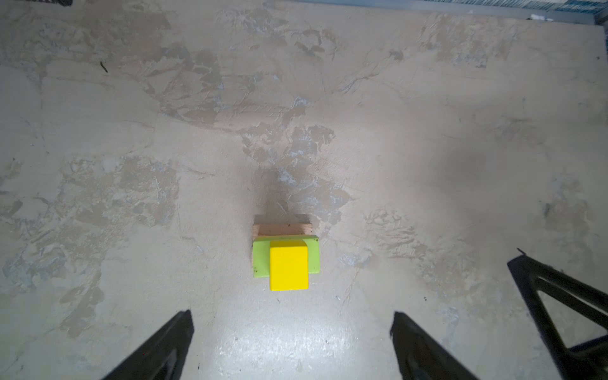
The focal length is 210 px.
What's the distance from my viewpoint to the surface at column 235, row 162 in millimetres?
Roughly 283 millimetres from the viewpoint.
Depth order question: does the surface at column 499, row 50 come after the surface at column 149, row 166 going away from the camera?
Yes
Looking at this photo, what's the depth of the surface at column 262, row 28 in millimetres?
Close to 302 millimetres.
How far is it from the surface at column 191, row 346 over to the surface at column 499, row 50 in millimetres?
It comes to 597 millimetres.
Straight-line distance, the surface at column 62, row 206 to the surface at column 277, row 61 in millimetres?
The distance is about 324 millimetres.
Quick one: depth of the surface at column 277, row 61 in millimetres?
Looks like 300 millimetres.
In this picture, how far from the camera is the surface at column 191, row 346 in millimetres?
Roughly 260 millimetres.
